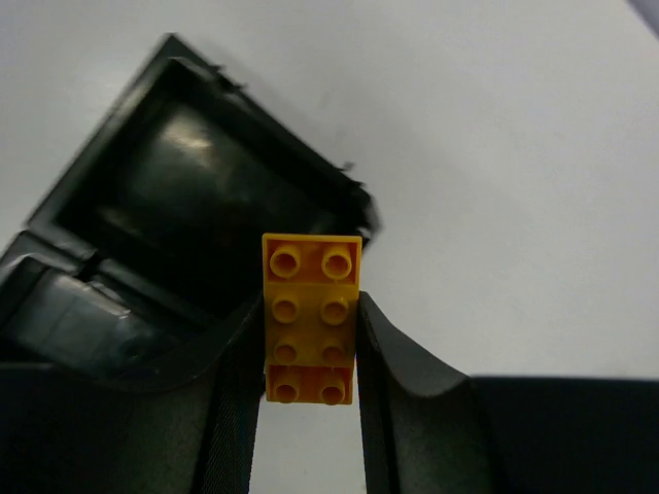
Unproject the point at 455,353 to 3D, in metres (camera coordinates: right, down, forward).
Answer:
(0.123, 0.100, 0.387)

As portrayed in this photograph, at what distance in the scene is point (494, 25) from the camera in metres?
0.34

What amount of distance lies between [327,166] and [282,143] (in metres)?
0.03

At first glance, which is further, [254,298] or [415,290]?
[415,290]

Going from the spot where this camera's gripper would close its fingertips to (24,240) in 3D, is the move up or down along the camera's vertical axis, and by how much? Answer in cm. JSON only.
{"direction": "up", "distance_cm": 2.2}

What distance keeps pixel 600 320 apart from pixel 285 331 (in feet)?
1.47

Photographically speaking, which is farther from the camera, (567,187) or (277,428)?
(567,187)

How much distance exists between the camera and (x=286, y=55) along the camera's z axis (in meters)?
0.29

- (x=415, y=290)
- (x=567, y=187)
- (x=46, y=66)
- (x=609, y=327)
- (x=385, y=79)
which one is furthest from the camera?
(x=609, y=327)

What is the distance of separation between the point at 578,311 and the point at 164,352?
1.362 feet

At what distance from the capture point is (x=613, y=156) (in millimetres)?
411

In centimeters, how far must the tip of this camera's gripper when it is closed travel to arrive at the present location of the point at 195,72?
13.5

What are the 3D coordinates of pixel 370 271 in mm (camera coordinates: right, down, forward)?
(36, 18, 342)

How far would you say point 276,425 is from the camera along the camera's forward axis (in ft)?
1.11

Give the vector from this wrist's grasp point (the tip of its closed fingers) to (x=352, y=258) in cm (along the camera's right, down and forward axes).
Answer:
(1.4, -1.5, -1.5)

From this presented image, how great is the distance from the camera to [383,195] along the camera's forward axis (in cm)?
33.5

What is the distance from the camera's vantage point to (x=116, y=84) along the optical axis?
0.26m

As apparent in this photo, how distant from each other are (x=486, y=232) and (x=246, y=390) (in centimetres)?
32.2

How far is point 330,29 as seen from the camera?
298 millimetres

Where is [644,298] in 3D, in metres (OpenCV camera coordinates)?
(0.368, 0.058, 0.464)

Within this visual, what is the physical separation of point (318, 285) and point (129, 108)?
0.460 feet

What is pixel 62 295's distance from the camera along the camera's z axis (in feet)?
0.87

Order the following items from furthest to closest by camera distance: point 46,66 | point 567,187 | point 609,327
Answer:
point 609,327 > point 567,187 > point 46,66

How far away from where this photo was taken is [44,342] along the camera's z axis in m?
0.27

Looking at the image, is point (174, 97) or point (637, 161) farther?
point (637, 161)

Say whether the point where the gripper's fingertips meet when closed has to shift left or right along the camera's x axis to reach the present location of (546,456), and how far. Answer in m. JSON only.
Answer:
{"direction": "right", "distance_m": 0.022}

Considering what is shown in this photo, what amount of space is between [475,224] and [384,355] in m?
0.31
